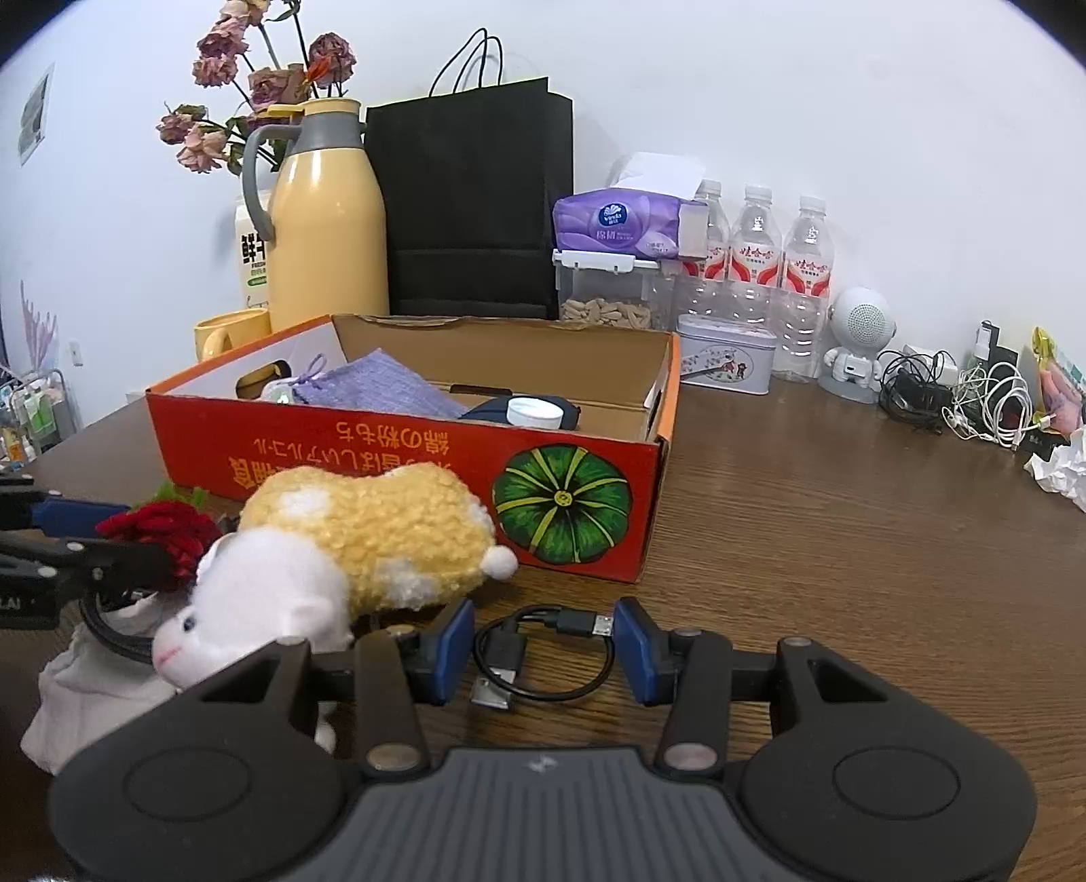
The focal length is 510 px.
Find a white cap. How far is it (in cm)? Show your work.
Location: (526, 412)
Endpoints: (507, 409), (562, 416)
Size in the image = sqrt((562 - 507)^2 + (416 - 409)^2) = 55 px
True size ≈ 2.9 cm
Depth = focal length * true size / size in the image = 510 * 2.9 / 55 = 26.9 cm
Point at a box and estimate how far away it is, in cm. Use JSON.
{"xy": [571, 501], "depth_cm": 20.6}
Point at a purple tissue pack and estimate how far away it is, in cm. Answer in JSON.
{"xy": [616, 218], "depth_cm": 43.1}
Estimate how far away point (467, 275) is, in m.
0.534
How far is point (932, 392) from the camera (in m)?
0.448
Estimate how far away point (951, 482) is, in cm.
32.7
